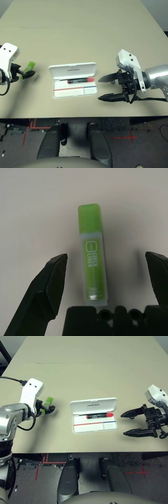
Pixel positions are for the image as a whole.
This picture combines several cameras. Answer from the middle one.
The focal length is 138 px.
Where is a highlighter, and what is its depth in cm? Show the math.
Pixel: (93, 255)
Edge pixels: (88, 204), (97, 306)
Apparent span = √((97 - 88)² + (306 - 204)²) = 102 px
Real span ≈ 11.2 cm
Depth = focal length × real span / apparent span = 138 × 11.2 / 102 = 15.2 cm
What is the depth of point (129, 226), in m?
0.155
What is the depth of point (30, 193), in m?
0.179
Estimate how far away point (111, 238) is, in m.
0.155
